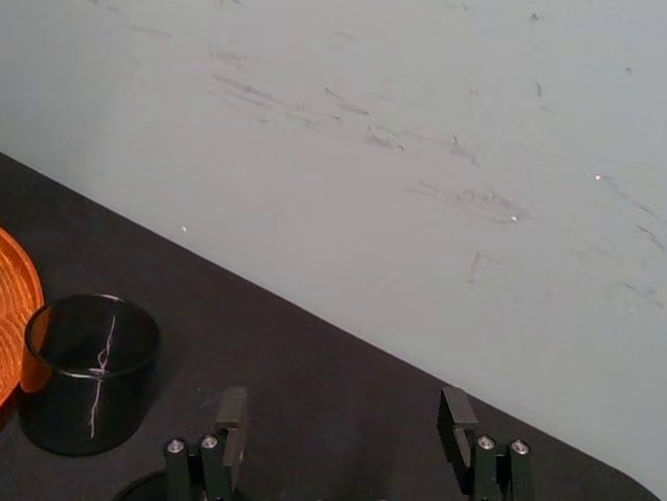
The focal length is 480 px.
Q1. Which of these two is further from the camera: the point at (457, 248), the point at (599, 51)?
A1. point at (457, 248)

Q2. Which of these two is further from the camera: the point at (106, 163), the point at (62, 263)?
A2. point at (106, 163)

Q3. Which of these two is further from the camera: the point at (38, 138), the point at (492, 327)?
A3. point at (38, 138)

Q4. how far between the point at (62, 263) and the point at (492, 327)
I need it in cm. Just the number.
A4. 35.2

